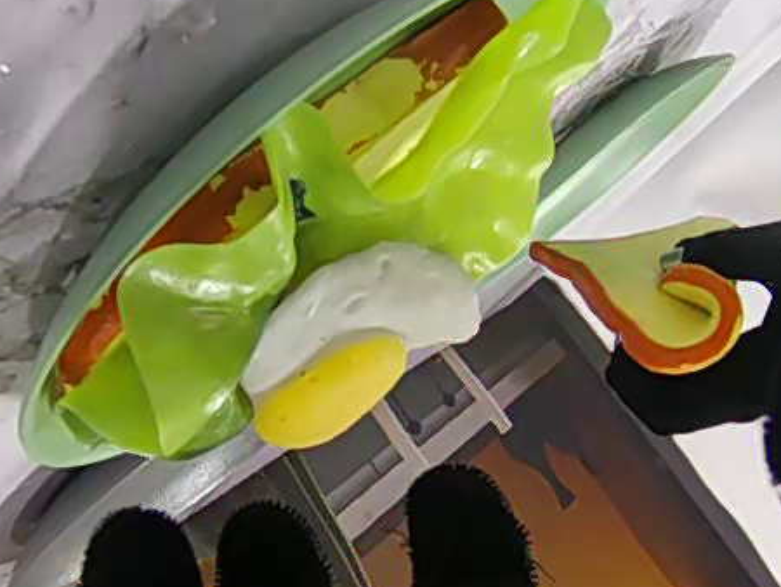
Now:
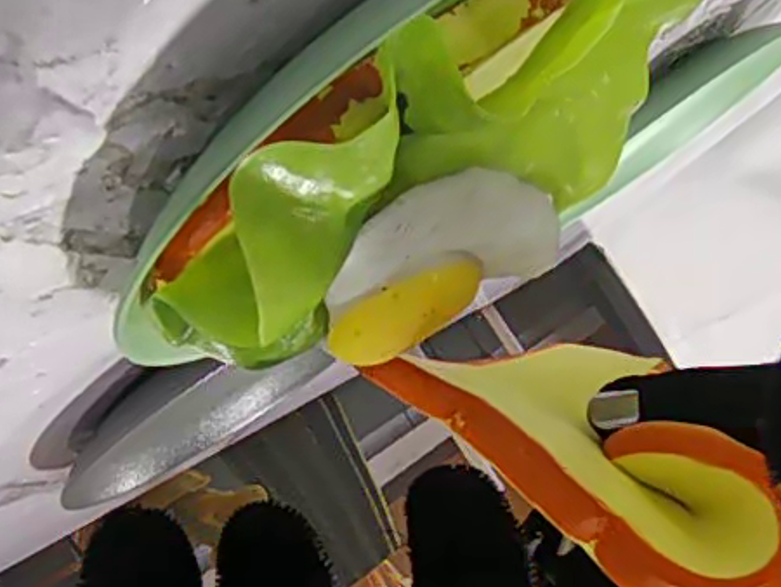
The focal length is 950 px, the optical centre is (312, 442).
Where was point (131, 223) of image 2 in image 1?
[31, 327]
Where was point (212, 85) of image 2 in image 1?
[95, 188]
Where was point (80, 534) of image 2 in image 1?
out of view
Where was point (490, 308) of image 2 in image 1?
[449, 349]
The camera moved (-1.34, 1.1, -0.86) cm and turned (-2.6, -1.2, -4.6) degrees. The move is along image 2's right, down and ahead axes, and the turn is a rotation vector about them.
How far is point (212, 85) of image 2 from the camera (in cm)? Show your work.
Match in image 1: (95, 188)
Lens distortion: small
With the camera's turn undone = (95, 188) rotated by (2.6, 1.2, 4.6) degrees = (136, 126)
Disparity in x = 136 − 212 = -76 px
Pixels from centre = 136 − 312 = -176 px
Depth = (focal length × move right − pixels from centre × move ahead) / disparity = (950 × (-1.34) − (-176) × (-0.86)) / (-76) = (-1273 − 151.36) / (-76) = -1424.36 / (-76) = 18.7 cm
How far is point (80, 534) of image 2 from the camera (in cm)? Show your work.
Match in image 1: out of view, so can't triangulate
Estimated depth ≈ 65.2 cm
